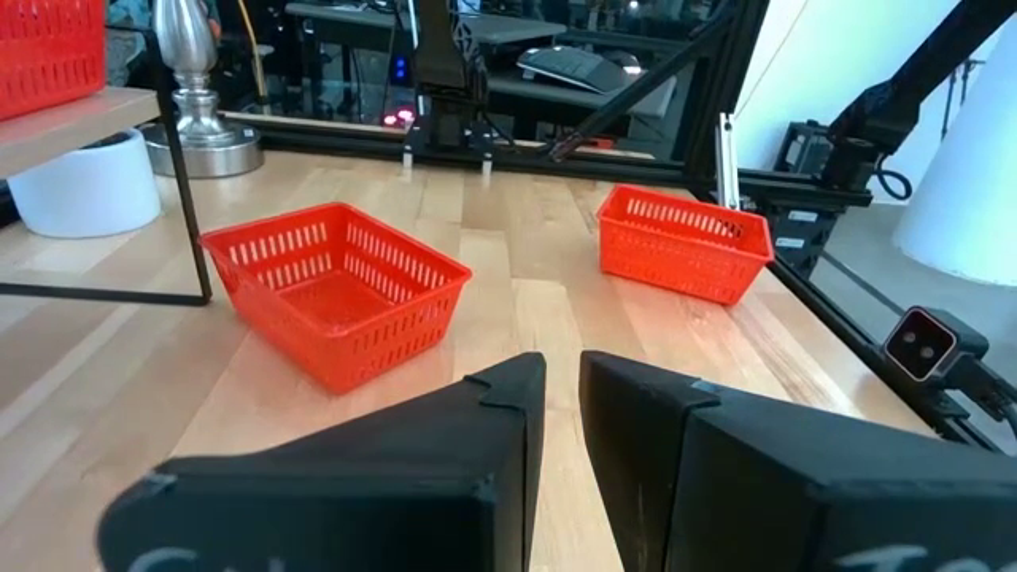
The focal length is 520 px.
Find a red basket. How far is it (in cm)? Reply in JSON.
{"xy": [51, 29], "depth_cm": 23.7}
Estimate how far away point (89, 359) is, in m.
0.310
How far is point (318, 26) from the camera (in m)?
0.959
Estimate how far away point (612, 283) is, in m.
0.486
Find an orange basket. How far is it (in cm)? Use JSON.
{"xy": [344, 291], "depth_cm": 40.9}
